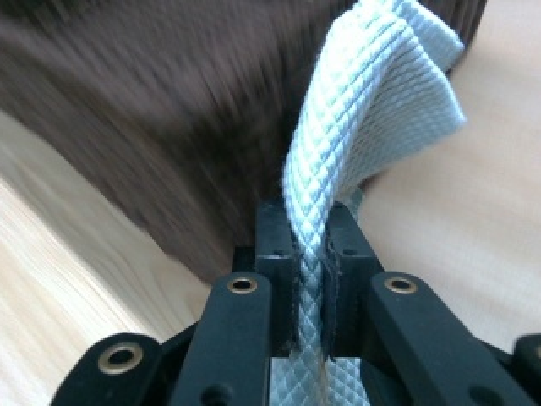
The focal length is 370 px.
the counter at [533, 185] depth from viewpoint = 21 cm
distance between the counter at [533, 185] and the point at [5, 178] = 37 cm
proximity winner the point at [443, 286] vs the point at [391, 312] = the point at [391, 312]
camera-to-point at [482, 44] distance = 31 cm
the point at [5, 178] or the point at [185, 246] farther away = the point at [5, 178]
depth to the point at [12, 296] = 22 cm
